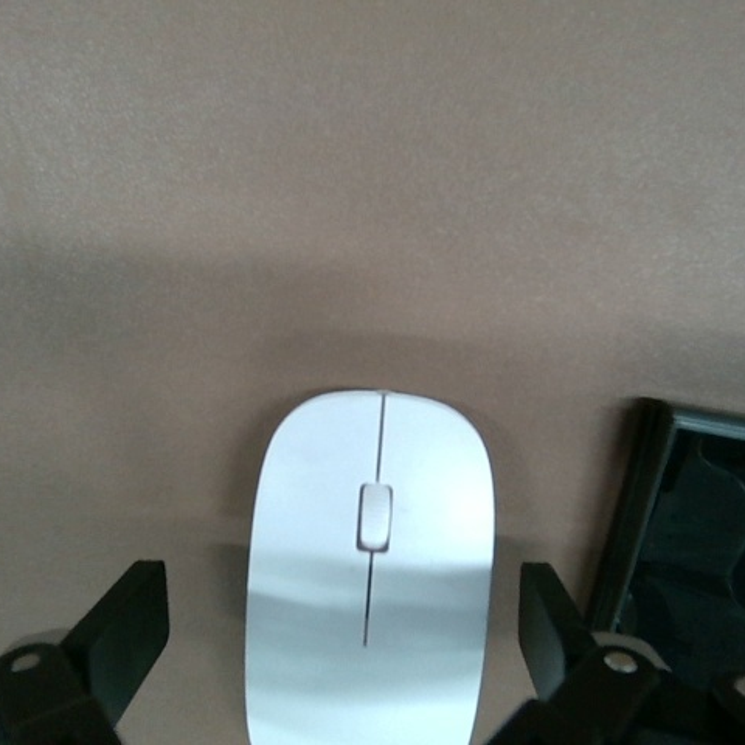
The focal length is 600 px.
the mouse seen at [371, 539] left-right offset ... 0.008 metres right.
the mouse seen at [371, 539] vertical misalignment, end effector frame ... 0.030 metres up.
